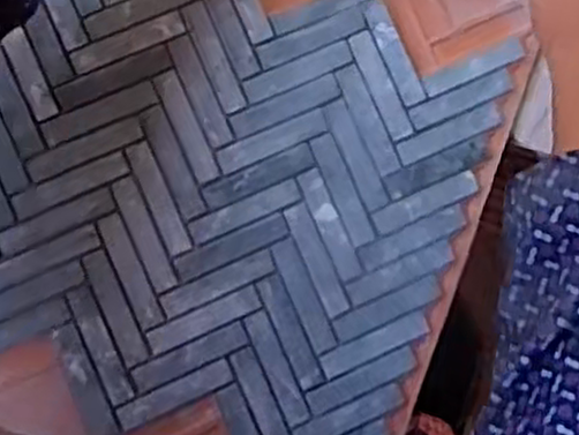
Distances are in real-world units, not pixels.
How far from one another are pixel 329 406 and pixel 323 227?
96mm

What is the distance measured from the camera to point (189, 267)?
46.3cm

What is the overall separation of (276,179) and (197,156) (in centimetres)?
4.5

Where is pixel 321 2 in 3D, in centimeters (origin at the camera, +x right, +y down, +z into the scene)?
(1.8, -12.2, 47.2)

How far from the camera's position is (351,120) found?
47.4cm

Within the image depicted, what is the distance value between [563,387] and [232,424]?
0.18 meters

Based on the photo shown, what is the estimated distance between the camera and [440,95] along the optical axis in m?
0.48

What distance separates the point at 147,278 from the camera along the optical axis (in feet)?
1.51

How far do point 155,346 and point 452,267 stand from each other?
0.558 ft

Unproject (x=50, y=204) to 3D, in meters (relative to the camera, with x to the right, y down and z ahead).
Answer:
(-0.131, -0.007, 0.454)

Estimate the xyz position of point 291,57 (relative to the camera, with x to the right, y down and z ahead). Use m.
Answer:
(0.001, -0.091, 0.471)

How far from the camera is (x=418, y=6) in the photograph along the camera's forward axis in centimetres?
48.6

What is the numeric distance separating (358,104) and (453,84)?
57 mm

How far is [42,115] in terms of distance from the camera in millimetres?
452

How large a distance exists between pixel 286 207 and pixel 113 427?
5.86 inches

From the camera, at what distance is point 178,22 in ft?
1.52

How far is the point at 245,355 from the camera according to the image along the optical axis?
46.6cm

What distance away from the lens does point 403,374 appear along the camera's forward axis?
0.48 m
